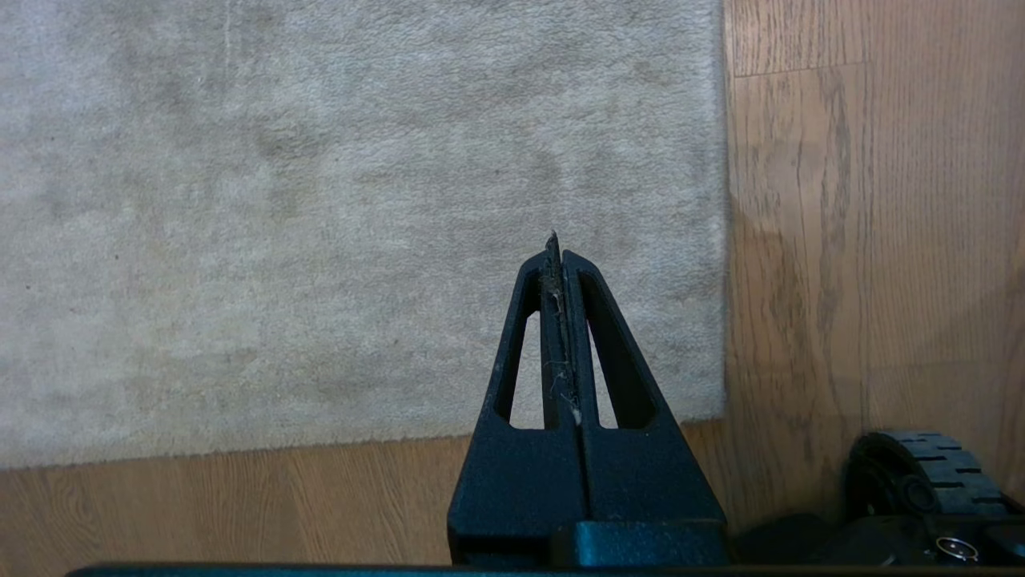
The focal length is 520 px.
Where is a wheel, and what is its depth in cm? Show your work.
Position in the image: (913, 475)
Endpoints: (844, 476), (982, 472)
Size in pixels = √((982 - 844)² + (476 - 472)²) = 138 px
Physical size ≈ 12.1 cm
Depth = focal length · physical size / size in pixels = 520 · 12.1 / 138 = 45.6 cm
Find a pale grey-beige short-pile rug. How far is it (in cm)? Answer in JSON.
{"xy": [297, 169], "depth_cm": 52.2}
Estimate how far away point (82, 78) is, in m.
0.520
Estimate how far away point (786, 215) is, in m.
0.504
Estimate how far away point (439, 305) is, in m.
0.536
